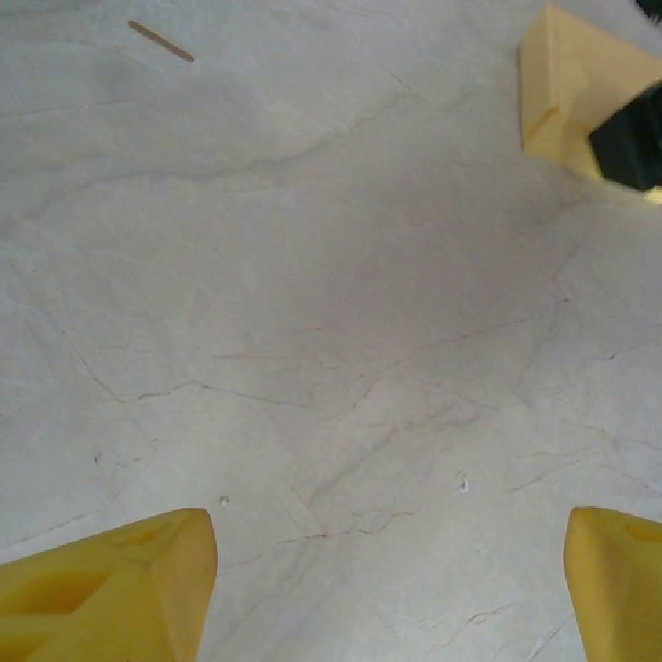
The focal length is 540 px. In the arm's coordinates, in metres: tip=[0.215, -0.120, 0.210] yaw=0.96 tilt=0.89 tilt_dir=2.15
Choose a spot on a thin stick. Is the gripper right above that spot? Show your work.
Thin stick: at (137, 26)
Spot straight below the gripper: (216, 535)
Error right in the picture ≈ -0.075 m
Error up in the picture ≈ 0.280 m
Picture right, in the arm's axes = (cos(yaw), sin(yaw)) = (cos(0.96), sin(0.96)) = (0.574, 0.819)
Picture up, in the arm's axes = (-sin(yaw), cos(yaw)) = (-0.819, 0.574)
Move = error right × picture right + error up × picture up = -0.075 × (0.574, 0.819) + 0.280 × (-0.819, 0.574) = (-0.272, 0.099) m
Target = tip + move = (0.215, -0.120) + (-0.272, 0.099) = (-0.057, -0.021) m
Length of the move = √((-0.272)² + 0.099²) = 0.289 m
Lined up (within 0.02 m)? 0.289 ≥ 0.02, so no
